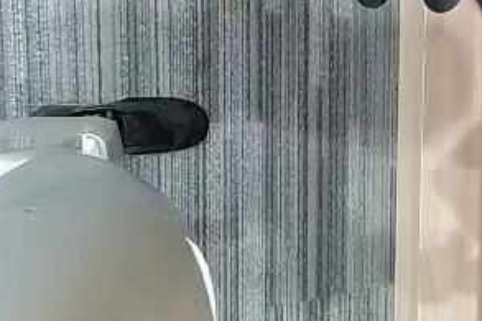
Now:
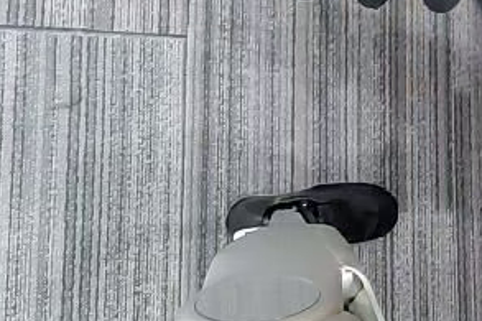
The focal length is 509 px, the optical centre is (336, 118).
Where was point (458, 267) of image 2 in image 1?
[266, 169]
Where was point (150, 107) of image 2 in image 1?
out of view
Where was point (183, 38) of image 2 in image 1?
out of view
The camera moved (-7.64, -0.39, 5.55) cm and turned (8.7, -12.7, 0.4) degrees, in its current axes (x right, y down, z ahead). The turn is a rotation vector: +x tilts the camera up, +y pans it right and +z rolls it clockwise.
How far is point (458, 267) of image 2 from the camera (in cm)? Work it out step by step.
In image 1: (266, 169)
Lens distortion: small
Without the rotation = (266, 169) rotated by (-8.7, 12.7, -0.4) degrees = (380, 249)
Shift in x = 380 - 458 = -78 px
Pixels from centre = 380 - 336 = 44 px
Depth = (focal length * move right - pixels from centre * move ahead) / shift = (509 * (-7.64) - 44 * 5.55) / (-78) = (-3888.76 - 244.2) / (-78) = -4132.96 / (-78) = 53.0 cm
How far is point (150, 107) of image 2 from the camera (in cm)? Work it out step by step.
In image 1: out of view, so can't triangulate
Depth by eye: about 49.0 cm
